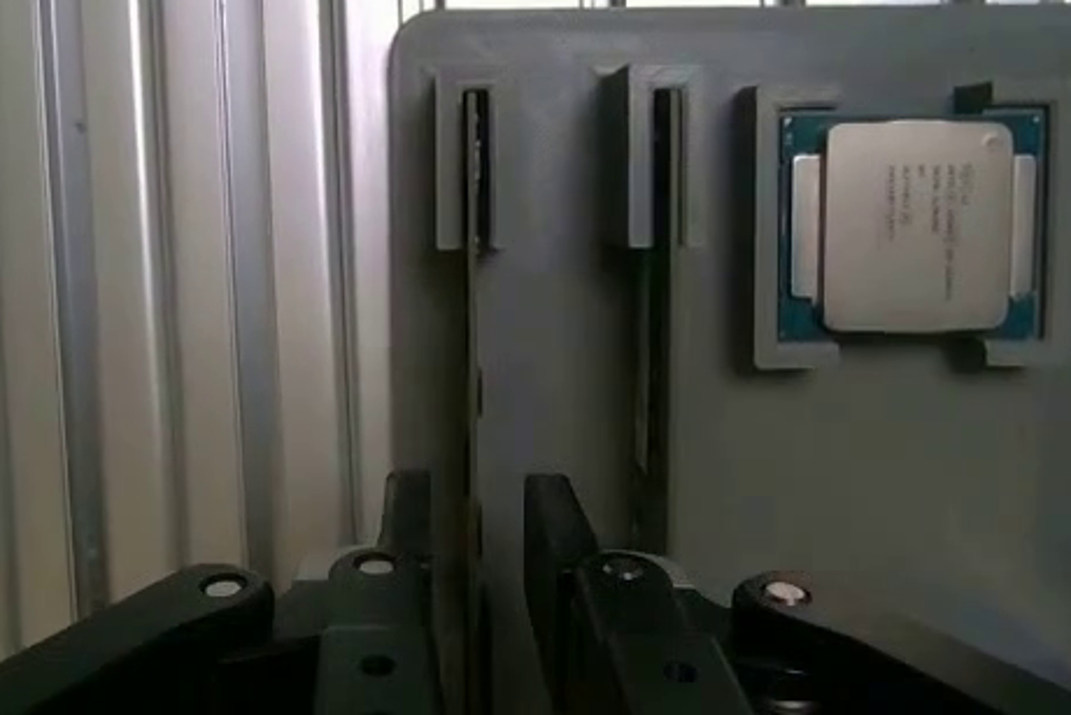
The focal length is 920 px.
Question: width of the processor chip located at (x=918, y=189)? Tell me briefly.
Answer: Something like 0.038m.

